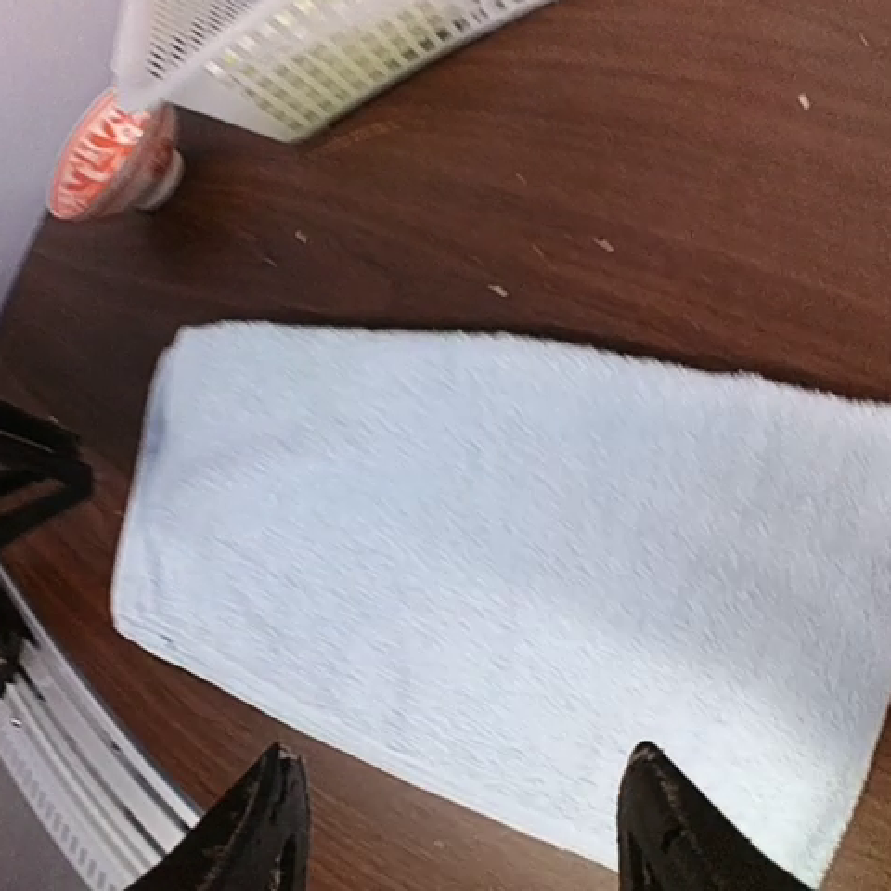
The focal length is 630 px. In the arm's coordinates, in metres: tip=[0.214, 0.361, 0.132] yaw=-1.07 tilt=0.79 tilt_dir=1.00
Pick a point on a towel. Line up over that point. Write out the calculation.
Towel: pixel (490, 561)
Where the gripper would land: (614, 686)
Gap right in the picture ≈ -0.043 m
Gap up in the picture ≈ 0.046 m
Picture right, in the arm's axes = (cos(yaw), sin(yaw)) = (cos(-1.07), sin(-1.07)) = (0.480, -0.877)
Picture up, in the arm's axes = (-sin(yaw), cos(yaw)) = (0.877, 0.480)
Move = gap right × picture right + gap up × picture up = -0.043 × (0.480, -0.877) + 0.046 × (0.877, 0.480) = (0.020, 0.060) m
New position = tip + move = (0.214, 0.361) + (0.020, 0.060) = (0.234, 0.421) m
Distance to move = √(0.020² + 0.060²) = 0.063 m
Lined up before moving (within 0.02 m)? 0.063 ≥ 0.02, so no
